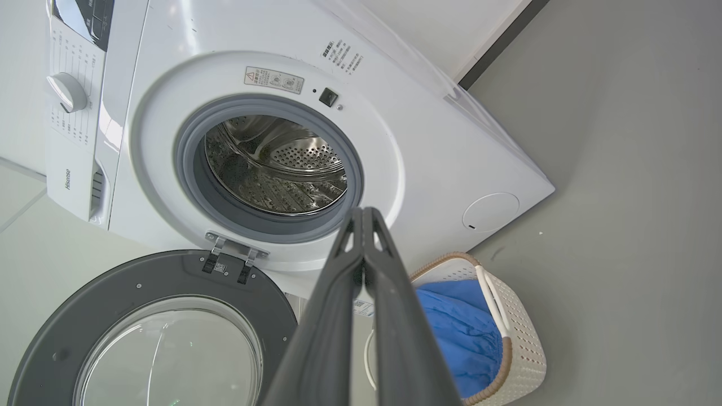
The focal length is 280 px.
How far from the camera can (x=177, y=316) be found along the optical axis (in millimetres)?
516

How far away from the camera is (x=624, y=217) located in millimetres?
448

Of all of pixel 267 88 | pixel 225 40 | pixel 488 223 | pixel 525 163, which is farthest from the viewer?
pixel 488 223

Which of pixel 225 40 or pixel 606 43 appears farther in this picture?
pixel 606 43

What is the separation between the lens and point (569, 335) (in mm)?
444

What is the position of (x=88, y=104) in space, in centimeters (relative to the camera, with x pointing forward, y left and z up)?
(40.6, 40.5, 14.4)

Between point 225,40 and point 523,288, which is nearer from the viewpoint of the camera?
point 225,40

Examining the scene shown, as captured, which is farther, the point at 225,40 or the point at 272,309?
the point at 272,309

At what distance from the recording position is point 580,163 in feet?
1.79

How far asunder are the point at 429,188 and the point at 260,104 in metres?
0.32

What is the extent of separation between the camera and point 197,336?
0.53m

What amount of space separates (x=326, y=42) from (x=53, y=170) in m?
0.56

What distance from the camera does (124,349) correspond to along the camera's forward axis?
46.5cm

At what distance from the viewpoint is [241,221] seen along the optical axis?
2.021ft

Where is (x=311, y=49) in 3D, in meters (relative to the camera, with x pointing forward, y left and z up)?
(0.357, 0.060, 0.193)

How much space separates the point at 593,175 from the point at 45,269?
162.7 cm

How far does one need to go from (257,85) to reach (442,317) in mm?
508

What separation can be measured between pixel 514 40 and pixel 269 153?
0.87m

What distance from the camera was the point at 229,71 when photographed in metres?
0.39

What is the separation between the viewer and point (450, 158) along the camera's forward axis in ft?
1.56

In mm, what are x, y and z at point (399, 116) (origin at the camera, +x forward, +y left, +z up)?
(420, -63, 126)

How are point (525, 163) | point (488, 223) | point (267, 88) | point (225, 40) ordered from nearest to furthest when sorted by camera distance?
point (225, 40)
point (267, 88)
point (525, 163)
point (488, 223)

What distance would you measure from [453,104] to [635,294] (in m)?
0.39
